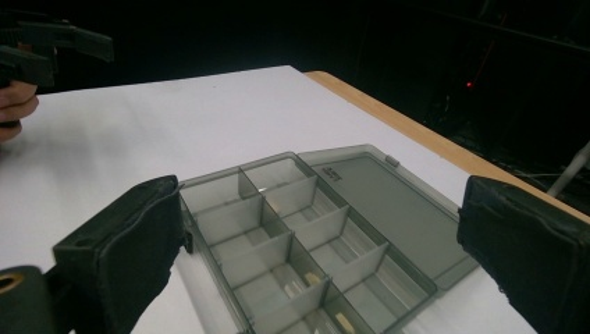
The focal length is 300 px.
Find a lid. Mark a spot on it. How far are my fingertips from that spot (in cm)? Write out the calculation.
Where the fingertips would meet: pixel (318, 184), depth: about 11.2 cm
Lid: pixel (407, 209), depth: about 34.0 cm
Ahead = object depth - fingertip depth = 34.0 - 11.2 = 22.8 cm
Right of the fingertips: about 11.8 cm
Down from the fingertips: about 4.1 cm
Distance = sqrt(ahead^2 + right^2 + down^2) = sqrt(22.8^2 + 11.8^2 + 4.1^2) = 26.0 cm
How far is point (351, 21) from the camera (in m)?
1.309
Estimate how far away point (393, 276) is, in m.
0.254
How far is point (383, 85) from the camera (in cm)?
160.2
